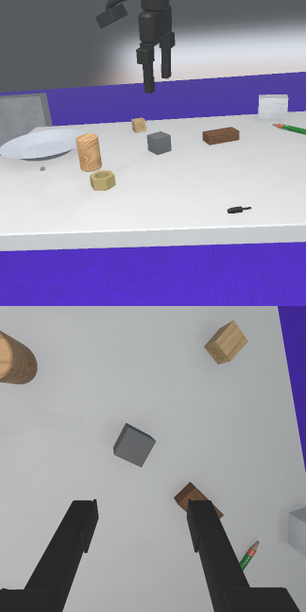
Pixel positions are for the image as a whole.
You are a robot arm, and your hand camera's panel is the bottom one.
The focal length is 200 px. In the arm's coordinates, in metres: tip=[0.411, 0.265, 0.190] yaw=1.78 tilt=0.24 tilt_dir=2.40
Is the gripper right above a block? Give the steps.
Block: at (133, 445)
Where the gripper would land: (127, 459)
Error right in the image ≈ 0.008 m
Error up in the image ≈ 0.017 m
Image right, in the arm's axes = (cos(yaw), sin(yaw)) = (cos(1.78), sin(1.78)) = (-0.208, 0.978)
Image up, in the arm's axes = (-sin(yaw), cos(yaw)) = (-0.978, -0.208)
Move = error right · image right + error up · image up = 0.008 · (-0.208, 0.978) + 0.017 · (-0.978, -0.208) = (-0.018, 0.004) m
Target = tip + move = (0.411, 0.265) + (-0.018, 0.004) = (0.393, 0.269) m
Distance to move = √((-0.018)² + 0.004²) = 0.018 m
Lined up (within 0.02 m)? 0.018 < 0.02, so yes
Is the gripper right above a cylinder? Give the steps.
Cylinder: at (16, 361)
Where the gripper would land: (127, 459)
Error right in the image ≈ -0.092 m
Error up in the image ≈ 0.098 m
Image right, in the arm's axes = (cos(yaw), sin(yaw)) = (cos(1.78), sin(1.78)) = (-0.208, 0.978)
Image up, in the arm's axes = (-sin(yaw), cos(yaw)) = (-0.978, -0.208)
Move = error right · image right + error up · image up = -0.092 · (-0.208, 0.978) + 0.098 · (-0.978, -0.208) = (-0.077, -0.110) m
Target = tip + move = (0.411, 0.265) + (-0.077, -0.110) = (0.334, 0.155) m
Distance to move = √((-0.077)² + (-0.110)²) = 0.134 m
Lined up (within 0.02 m)? 0.134 ≥ 0.02, so no
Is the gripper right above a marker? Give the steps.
Marker: at (249, 555)
Where the gripper would land: (127, 459)
Error right in the image ≈ 0.218 m
Error up in the image ≈ -0.205 m
Image right, in the arm's axes = (cos(yaw), sin(yaw)) = (cos(1.78), sin(1.78)) = (-0.208, 0.978)
Image up, in the arm's axes = (-sin(yaw), cos(yaw)) = (-0.978, -0.208)
Move = error right · image right + error up · image up = 0.218 · (-0.208, 0.978) + (-0.205) · (-0.978, -0.208) = (0.155, 0.256) m
Target = tip + move = (0.411, 0.265) + (0.155, 0.256) = (0.566, 0.521) m
Distance to move = √(0.155² + 0.256²) = 0.299 m
Lined up (within 0.02 m)? 0.299 ≥ 0.02, so no
